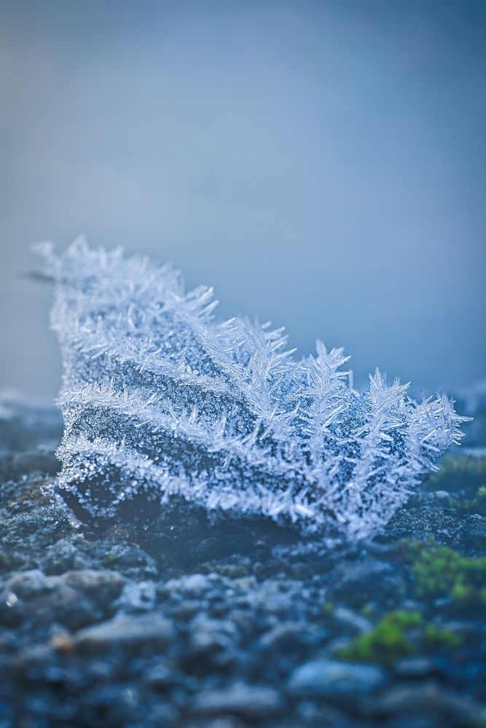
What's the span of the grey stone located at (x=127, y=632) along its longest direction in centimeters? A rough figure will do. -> 1
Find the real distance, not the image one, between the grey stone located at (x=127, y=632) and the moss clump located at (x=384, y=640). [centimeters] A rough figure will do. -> 3
